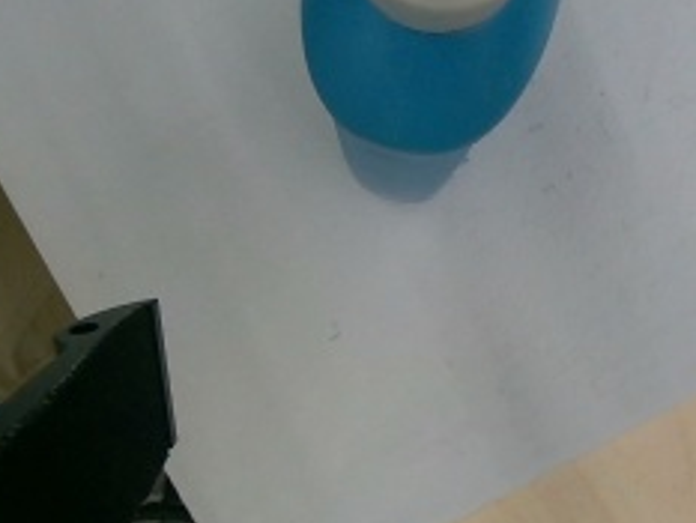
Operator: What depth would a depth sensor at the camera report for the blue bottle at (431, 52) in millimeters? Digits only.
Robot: 122
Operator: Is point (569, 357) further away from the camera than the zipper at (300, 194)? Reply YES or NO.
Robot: Not in the image.
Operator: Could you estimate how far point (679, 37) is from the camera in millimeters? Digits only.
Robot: 282
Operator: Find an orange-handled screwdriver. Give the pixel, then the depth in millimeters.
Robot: Not in frame.
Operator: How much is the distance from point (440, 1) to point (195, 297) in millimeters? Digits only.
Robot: 221
